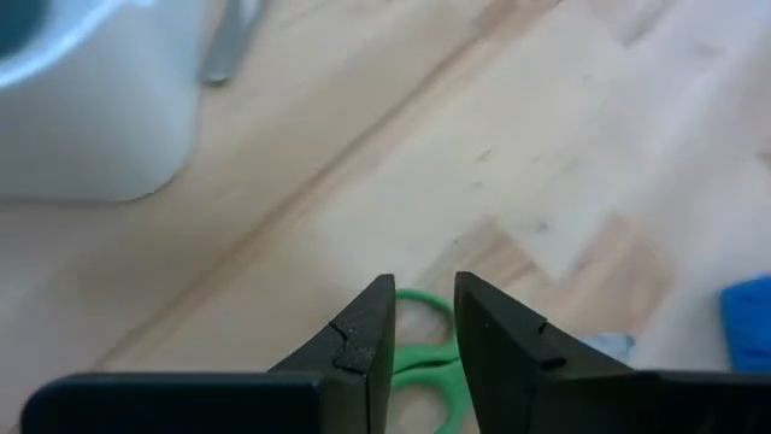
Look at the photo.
The distance separating the green scissors from the fingertips is 2 in.
